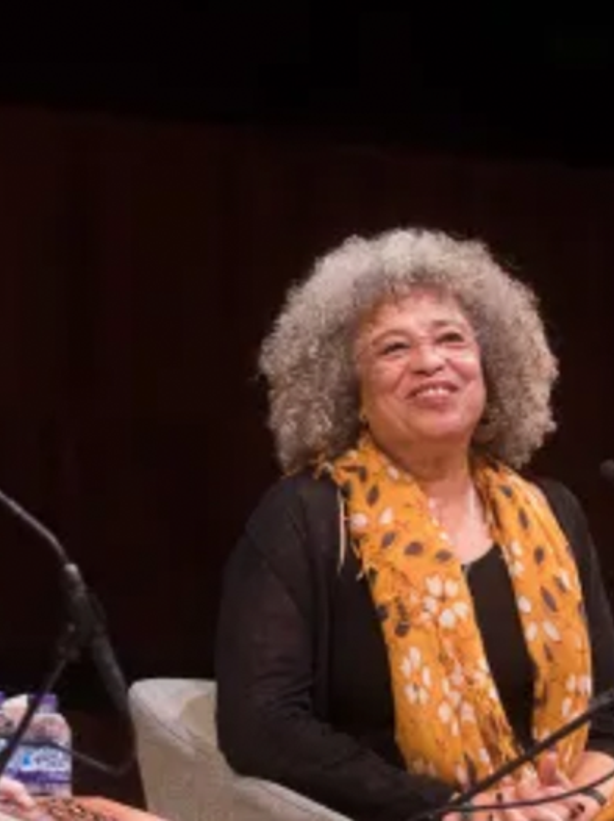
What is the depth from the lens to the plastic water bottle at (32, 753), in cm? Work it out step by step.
Edge pixels: (46, 694), (49, 796)
Real size across the line of sight: about 15.3 cm
Size in pixels = sqrt((49 - 46)^2 + (796 - 694)^2) = 102 px
Focal length: about 4620 px
Depth = focal length * real size / size in pixels = 4620 * 15.3 / 102 = 693.0 cm
